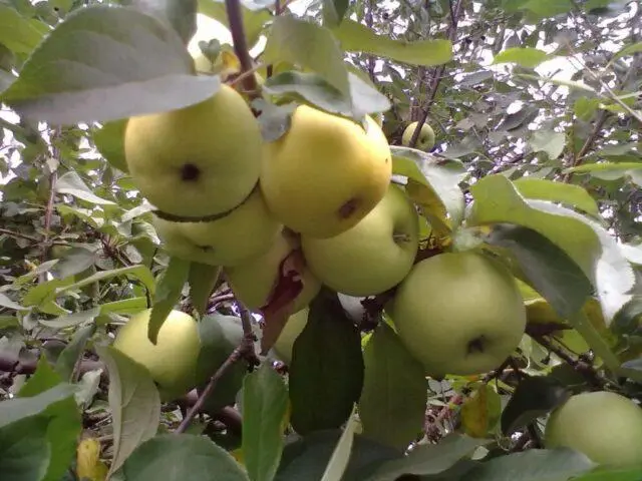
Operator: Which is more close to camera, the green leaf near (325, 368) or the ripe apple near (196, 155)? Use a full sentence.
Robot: Measured from the camera, the closer of the green leaf near (325, 368) and the ripe apple near (196, 155) is the ripe apple.
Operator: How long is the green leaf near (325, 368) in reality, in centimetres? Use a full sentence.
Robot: Lengthwise, the green leaf near (325, 368) comes in at around 7.7 centimetres.
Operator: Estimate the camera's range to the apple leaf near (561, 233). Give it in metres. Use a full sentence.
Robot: The z-distance from the camera to the apple leaf near (561, 233) is 0.538 metres.
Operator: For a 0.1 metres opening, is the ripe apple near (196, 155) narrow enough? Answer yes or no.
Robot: yes
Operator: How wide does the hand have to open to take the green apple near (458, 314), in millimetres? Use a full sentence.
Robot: The breadth of the green apple near (458, 314) is about 73 millimetres.
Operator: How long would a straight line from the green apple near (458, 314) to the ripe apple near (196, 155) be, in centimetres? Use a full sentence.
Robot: The green apple near (458, 314) and the ripe apple near (196, 155) are 17.4 centimetres apart.
